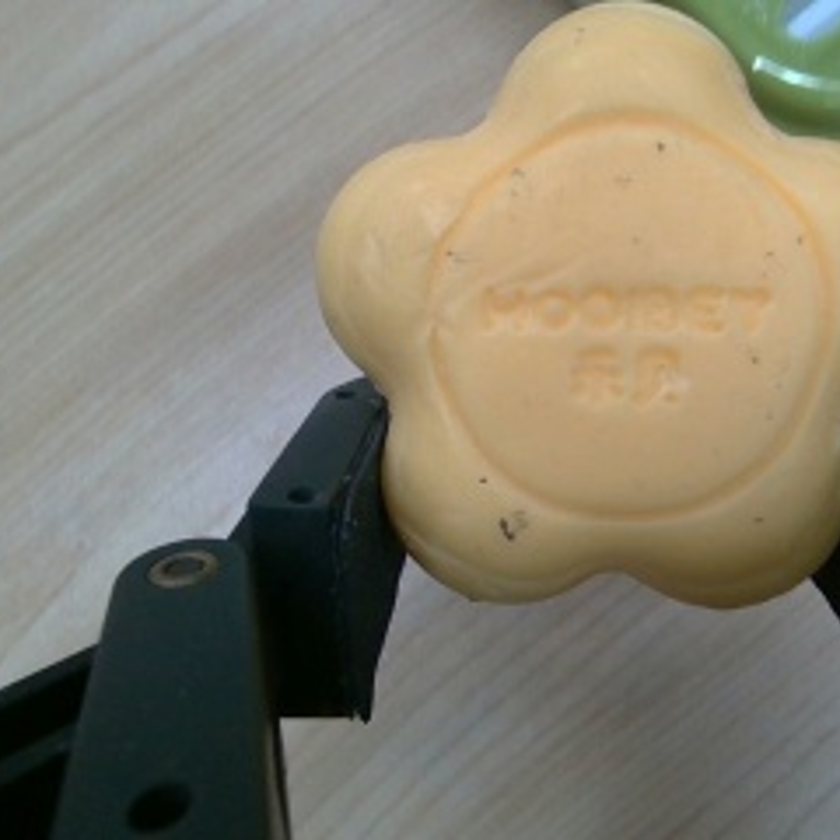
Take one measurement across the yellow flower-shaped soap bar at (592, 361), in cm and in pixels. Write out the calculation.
Real span ≈ 4.9 cm
Edges: (431, 572), (769, 130)
Apparent span = √((769 - 431)² + (572 - 130)²) = 556 px
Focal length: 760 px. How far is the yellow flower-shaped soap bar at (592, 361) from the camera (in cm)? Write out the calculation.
Depth = focal length × real span / apparent span = 760 × 4.9 / 556 = 6.7 cm
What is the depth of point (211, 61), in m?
0.168
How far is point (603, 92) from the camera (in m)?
0.062
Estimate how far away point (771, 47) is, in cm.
11.7
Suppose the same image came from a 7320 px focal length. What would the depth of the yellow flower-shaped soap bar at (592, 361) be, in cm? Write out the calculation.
Depth = focal length × real span / apparent span = 7320 × 4.9 / 556 = 64.5 cm
